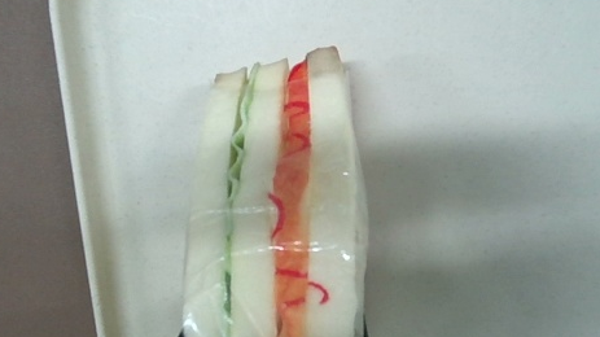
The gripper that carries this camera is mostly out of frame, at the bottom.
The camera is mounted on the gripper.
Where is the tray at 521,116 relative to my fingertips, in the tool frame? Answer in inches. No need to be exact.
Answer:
Right by 4 inches, up by 3 inches, forward by 2 inches.
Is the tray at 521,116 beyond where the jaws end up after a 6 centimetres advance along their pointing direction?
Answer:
Nope.
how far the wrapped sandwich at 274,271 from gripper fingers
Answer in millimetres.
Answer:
44 millimetres.
